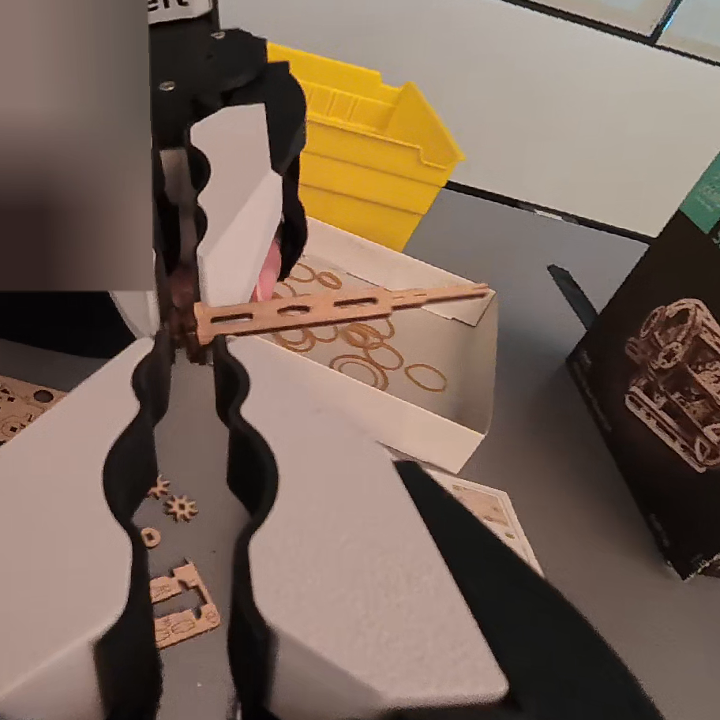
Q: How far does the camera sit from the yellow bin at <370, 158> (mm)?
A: Approximately 513 millimetres.
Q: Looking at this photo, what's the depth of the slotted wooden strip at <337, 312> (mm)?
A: Approximately 164 millimetres.
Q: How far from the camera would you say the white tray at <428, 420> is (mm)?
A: Approximately 376 millimetres.
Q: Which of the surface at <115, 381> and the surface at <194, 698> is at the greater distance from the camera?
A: The surface at <194, 698>.
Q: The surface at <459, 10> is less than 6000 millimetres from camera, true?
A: Yes.
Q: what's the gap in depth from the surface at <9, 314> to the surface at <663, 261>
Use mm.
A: Approximately 153 millimetres.
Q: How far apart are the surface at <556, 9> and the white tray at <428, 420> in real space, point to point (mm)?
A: Approximately 2925 millimetres.
